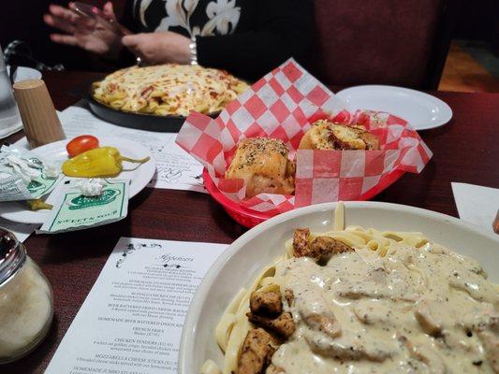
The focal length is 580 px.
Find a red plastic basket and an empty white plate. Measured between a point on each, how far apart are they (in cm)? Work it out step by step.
Red plastic basket: at (261, 217), depth ≈ 59.1 cm
Empty white plate: at (399, 104), depth ≈ 87.4 cm
Difference across the image ≈ 26.4 cm
Depth difference = 87.4 − 59.1 = 28.3 cm
Distance = √(difference across the image² + depth difference²) = √(26.4² + 28.3²) = 38.7 cm
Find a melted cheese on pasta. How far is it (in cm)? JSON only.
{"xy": [168, 90], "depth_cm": 82.7}
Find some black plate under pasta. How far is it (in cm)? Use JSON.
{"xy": [137, 118], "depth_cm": 79.7}
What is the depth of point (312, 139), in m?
0.661
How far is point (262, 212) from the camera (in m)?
0.597
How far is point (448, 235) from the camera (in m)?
0.538
